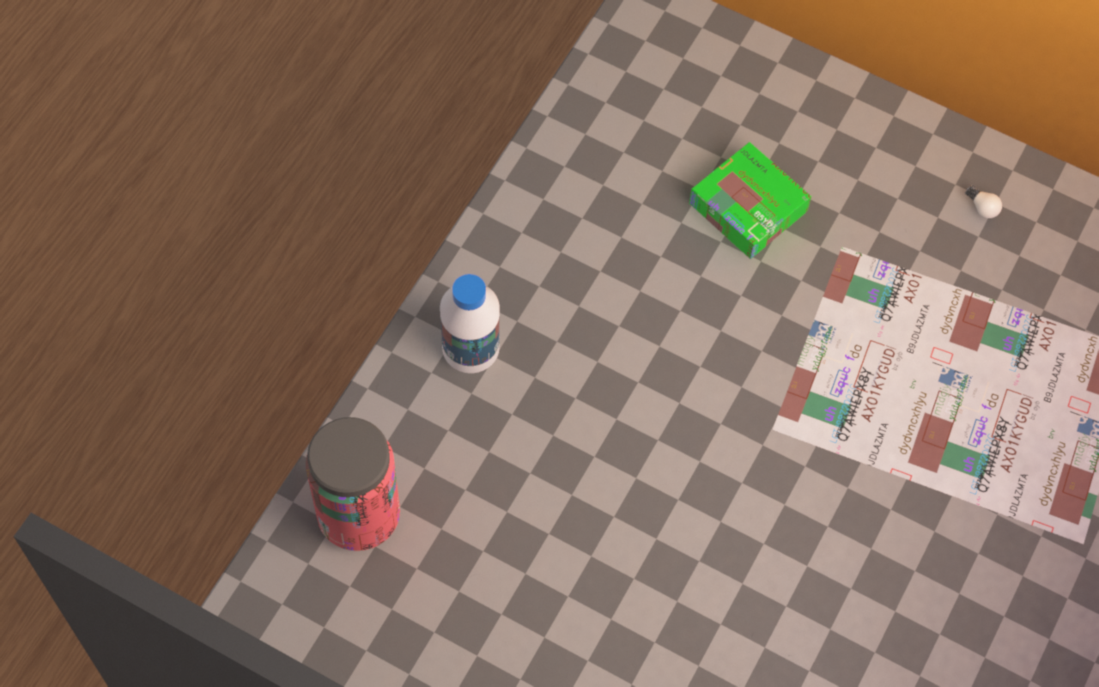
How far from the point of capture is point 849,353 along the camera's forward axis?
183.0 cm

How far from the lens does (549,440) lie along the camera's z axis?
1783mm

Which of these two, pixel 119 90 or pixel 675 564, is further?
pixel 119 90

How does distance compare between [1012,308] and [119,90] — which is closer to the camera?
[1012,308]

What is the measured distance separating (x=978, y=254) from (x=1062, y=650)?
399mm

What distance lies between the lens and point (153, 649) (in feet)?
4.508

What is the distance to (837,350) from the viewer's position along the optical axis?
1.831 m

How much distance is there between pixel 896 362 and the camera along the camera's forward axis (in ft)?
5.993

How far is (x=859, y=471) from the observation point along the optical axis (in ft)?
5.830

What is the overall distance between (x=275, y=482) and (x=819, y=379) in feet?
3.612

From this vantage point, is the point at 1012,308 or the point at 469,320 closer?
the point at 469,320

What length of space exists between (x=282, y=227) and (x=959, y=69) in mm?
1157

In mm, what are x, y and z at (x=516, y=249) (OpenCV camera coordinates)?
(-32, -91, 1872)

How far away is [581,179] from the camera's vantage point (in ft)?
6.263

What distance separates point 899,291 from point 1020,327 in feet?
0.390

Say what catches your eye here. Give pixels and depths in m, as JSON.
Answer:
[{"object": "box", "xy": [749, 200], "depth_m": 1.868}, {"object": "jar", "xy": [353, 483], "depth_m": 1.610}]

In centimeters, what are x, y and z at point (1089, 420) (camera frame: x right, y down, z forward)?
(50.3, 7.2, 180.5)

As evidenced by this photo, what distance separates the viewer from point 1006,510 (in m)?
1.763
